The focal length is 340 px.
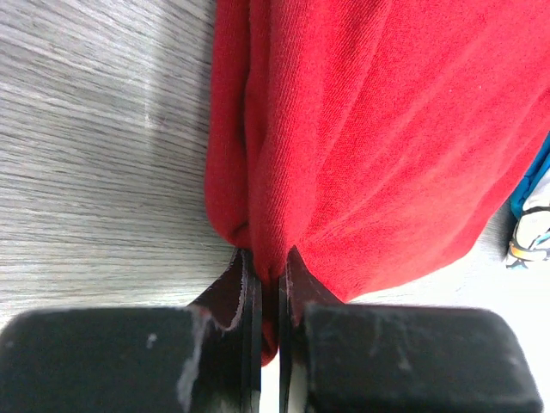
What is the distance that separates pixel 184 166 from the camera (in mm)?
117

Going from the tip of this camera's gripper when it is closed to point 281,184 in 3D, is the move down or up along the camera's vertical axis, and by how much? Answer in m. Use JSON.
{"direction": "up", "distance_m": 0.026}

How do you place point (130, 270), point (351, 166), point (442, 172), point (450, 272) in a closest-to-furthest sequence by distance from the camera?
point (130, 270), point (351, 166), point (442, 172), point (450, 272)

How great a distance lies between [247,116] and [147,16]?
0.131 feet

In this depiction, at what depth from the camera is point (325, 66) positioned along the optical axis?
0.113 metres

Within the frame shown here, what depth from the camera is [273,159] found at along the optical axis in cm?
10.7

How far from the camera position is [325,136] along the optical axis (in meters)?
0.127

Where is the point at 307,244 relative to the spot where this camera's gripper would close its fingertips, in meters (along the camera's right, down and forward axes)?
(0.018, -0.001, 0.007)

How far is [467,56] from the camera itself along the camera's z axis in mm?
157

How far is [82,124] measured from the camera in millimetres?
93

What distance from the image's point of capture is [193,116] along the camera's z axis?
111 mm

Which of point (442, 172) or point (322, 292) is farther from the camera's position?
point (442, 172)

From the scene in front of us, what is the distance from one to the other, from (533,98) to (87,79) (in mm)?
226

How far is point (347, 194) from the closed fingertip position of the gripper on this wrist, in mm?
43

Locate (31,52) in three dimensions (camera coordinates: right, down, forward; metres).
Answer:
(-0.058, -0.037, 0.080)

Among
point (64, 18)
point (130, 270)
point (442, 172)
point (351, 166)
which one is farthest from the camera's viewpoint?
point (442, 172)

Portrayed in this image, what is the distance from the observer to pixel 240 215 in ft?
0.412

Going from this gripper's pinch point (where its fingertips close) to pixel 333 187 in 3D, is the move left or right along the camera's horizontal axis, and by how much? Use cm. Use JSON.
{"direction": "right", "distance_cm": 2.8}

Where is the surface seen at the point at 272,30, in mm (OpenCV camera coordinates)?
(-1, -53, 100)

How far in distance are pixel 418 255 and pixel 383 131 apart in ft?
0.327

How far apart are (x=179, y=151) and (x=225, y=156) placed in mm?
16

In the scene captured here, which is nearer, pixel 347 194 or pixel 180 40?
pixel 180 40

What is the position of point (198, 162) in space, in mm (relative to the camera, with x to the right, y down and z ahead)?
(-28, -16, 120)

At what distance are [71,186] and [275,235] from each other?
64 mm

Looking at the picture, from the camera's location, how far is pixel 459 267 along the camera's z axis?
36.8 centimetres

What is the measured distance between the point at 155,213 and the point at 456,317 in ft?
0.345

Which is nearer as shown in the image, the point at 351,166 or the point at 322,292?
the point at 322,292
